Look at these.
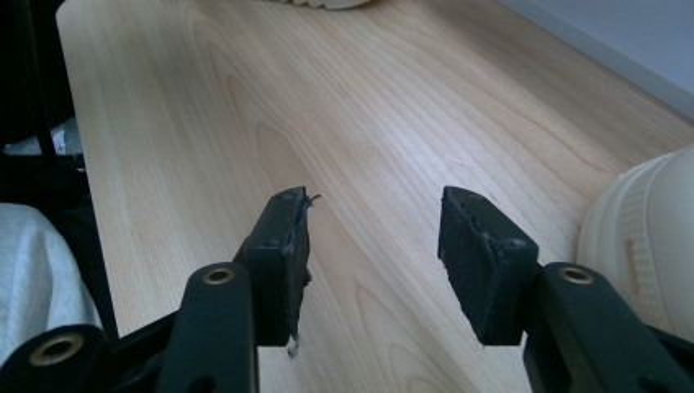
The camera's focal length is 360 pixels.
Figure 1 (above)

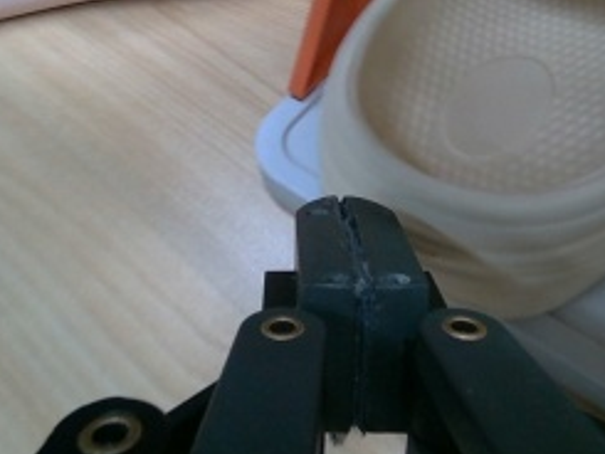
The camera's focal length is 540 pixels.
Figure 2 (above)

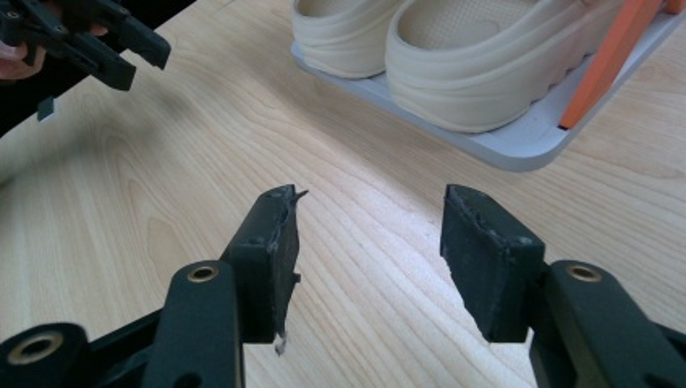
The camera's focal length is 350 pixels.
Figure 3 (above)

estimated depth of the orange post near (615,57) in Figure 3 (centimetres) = 16.6
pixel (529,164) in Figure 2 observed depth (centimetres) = 12.6
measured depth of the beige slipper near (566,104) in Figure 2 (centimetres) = 13.3
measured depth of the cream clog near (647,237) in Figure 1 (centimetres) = 11.2
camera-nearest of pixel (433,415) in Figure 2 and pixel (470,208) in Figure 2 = pixel (433,415) in Figure 2
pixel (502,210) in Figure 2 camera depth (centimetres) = 10.4
